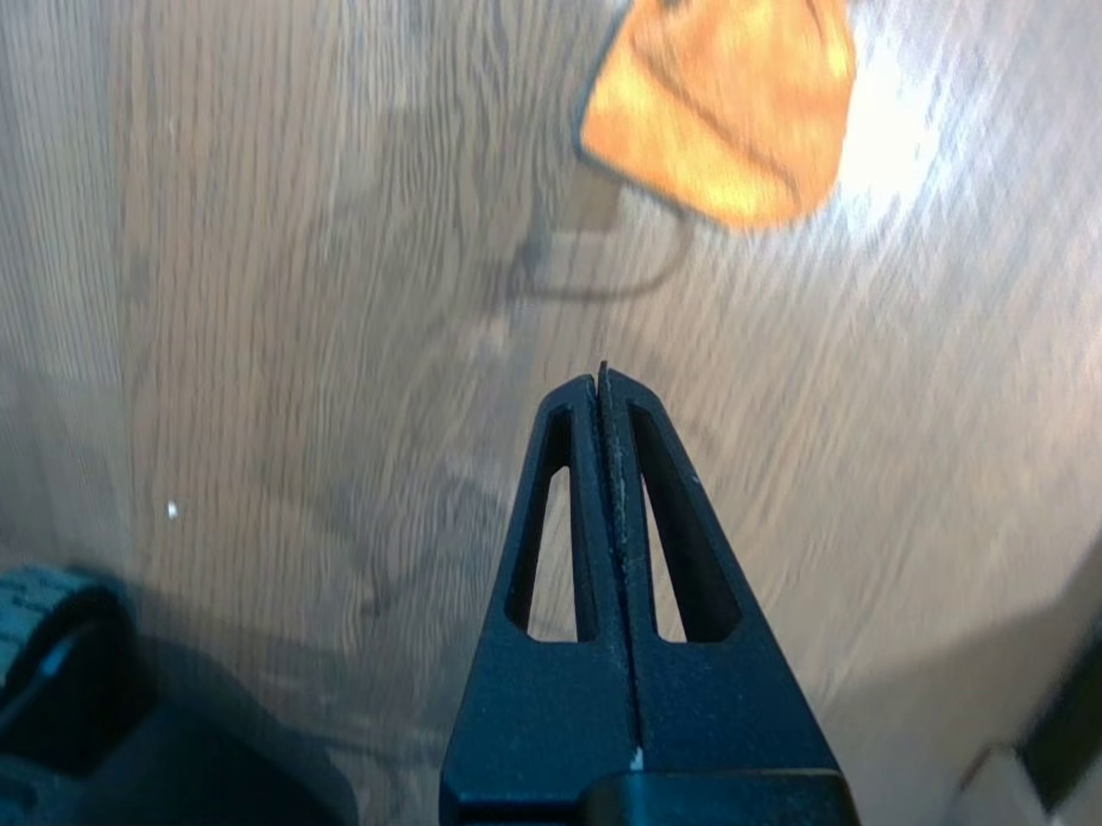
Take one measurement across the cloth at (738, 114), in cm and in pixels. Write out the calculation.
Actual span ≈ 12.7 cm
Opposite edges: (584, 114), (848, 114)
Span in pixels = 848 − 584 = 264 px
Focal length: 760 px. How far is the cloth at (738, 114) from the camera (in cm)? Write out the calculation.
Distance = focal length × actual span / span in pixels = 760 × 12.7 / 264 = 36.6 cm
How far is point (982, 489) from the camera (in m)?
0.450
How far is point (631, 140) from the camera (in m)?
0.391
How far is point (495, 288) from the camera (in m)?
0.435
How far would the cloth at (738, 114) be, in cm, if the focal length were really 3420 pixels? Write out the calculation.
Distance = focal length × actual span / span in pixels = 3420 × 12.7 / 264 = 164.5 cm
